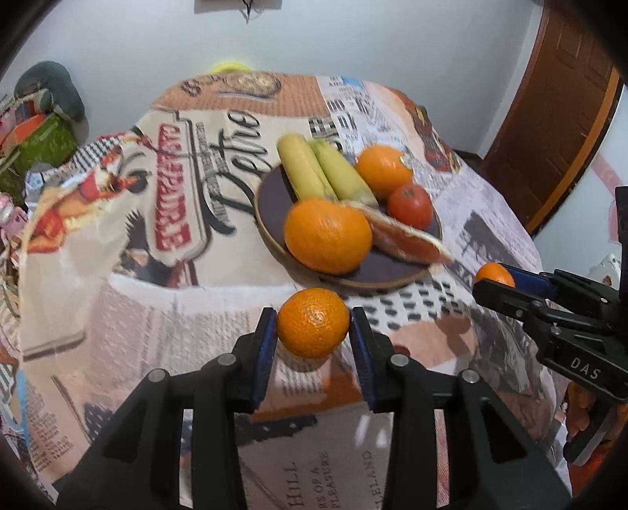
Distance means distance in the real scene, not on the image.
1. What is the Euclidean distance between point <274, 112> and point <312, 233>?
Approximately 0.342 m.
2. Distance of point <128, 213> from camera < 0.3 m? Answer yes or no.
Yes.
3. Guess how far point <143, 345> is from the lens.
Approximately 0.128 m.
